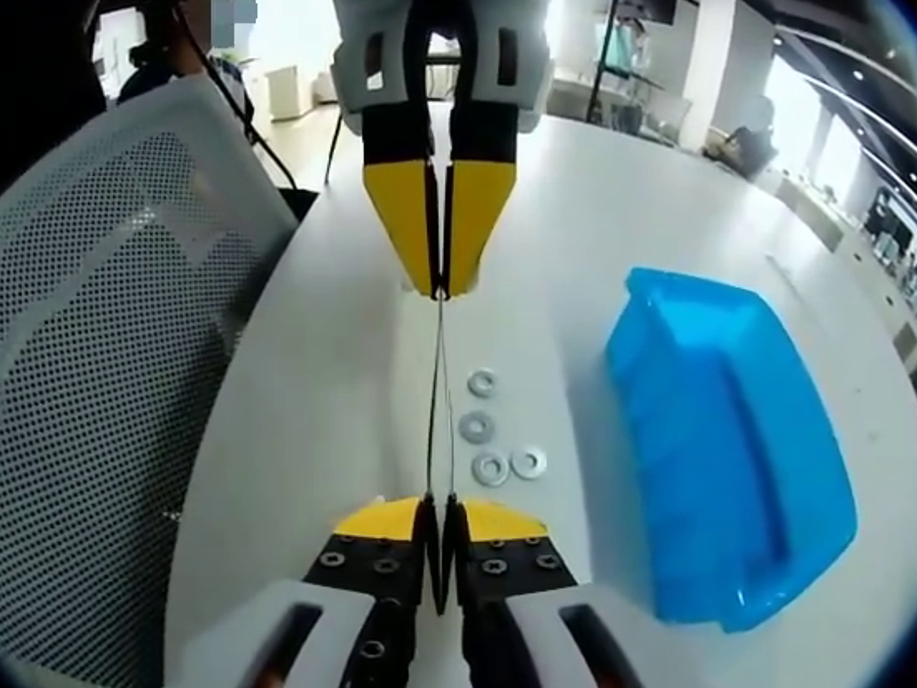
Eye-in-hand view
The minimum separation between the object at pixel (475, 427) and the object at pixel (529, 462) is 1.2 cm.
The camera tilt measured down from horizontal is 49 deg.
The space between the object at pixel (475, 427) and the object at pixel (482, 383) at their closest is 0.9 cm.
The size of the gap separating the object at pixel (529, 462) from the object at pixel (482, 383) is 3.0 cm.
